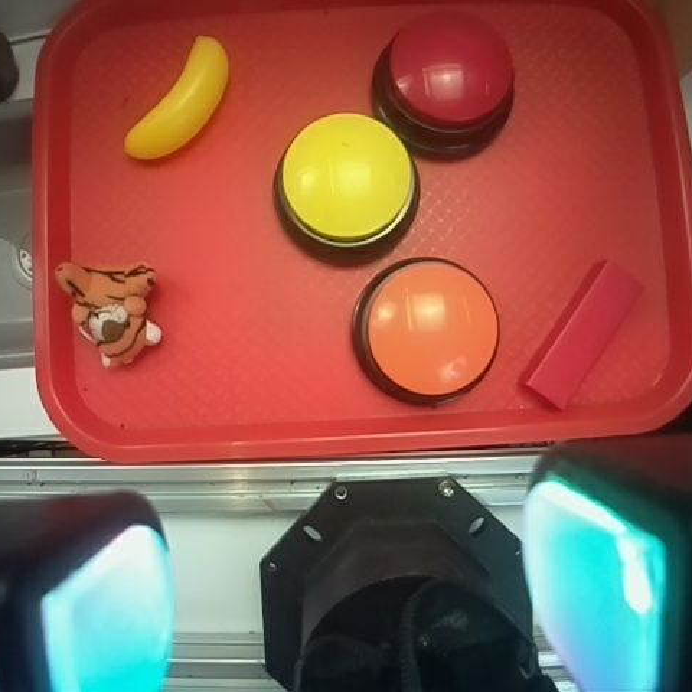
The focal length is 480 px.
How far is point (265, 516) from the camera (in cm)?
30.1
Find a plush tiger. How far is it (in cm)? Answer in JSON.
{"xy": [110, 309], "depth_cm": 27.6}
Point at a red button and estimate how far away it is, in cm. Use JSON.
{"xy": [449, 74], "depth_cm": 27.1}
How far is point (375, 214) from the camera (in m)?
0.273
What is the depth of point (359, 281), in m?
0.300
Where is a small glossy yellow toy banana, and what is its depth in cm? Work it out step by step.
Pixel: (178, 97)
Edges: (144, 159), (224, 49)
Apparent span = √((224 - 144)² + (159 - 49)²) = 136 px
Actual span ≈ 8.7 cm
Distance from the camera = focal length × actual span / apparent span = 480 × 8.7 / 136 = 30.7 cm
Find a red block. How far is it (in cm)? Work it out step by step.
Pixel: (581, 332)
Edges: (544, 397), (626, 273)
Apparent span = √((626 - 544)² + (397 - 273)²) = 149 px
Actual span ≈ 9.7 cm
Distance from the camera = focal length × actual span / apparent span = 480 × 9.7 / 149 = 31.2 cm
